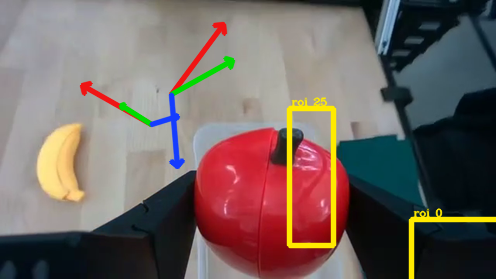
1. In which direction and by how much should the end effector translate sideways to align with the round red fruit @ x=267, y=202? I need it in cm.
Left: 0.5 cm
